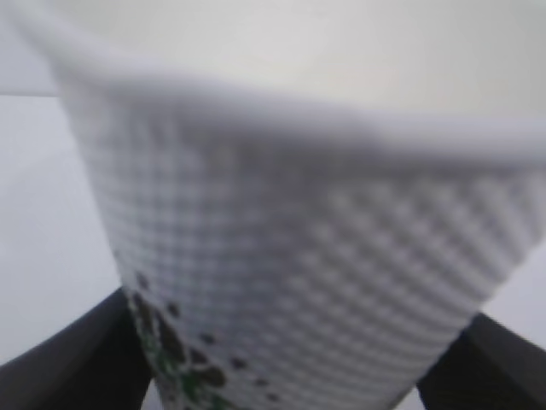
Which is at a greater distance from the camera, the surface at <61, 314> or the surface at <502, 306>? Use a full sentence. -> In this photo, of the surface at <61, 314> and the surface at <502, 306>, the more distant one is the surface at <502, 306>.
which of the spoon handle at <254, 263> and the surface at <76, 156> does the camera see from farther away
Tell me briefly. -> I can't spot any spoon handle.
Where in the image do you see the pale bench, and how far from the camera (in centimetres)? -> <43, 214>, 21.0 centimeters
